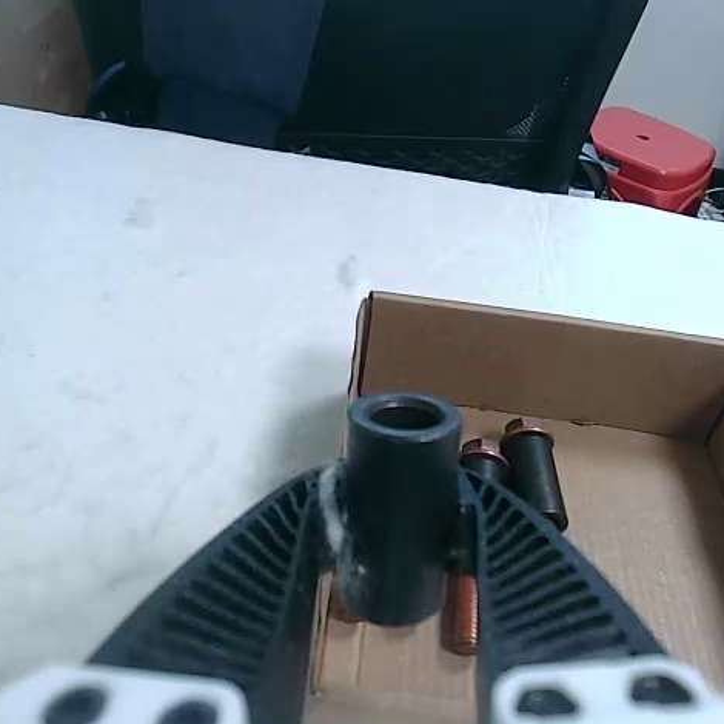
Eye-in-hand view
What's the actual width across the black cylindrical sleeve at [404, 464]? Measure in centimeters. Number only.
1.9
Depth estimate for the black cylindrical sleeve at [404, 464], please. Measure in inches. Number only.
4.5
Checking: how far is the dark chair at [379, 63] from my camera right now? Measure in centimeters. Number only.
59.5
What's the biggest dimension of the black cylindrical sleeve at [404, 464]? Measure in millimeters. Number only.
41
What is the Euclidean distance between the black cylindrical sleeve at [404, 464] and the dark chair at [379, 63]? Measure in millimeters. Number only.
557
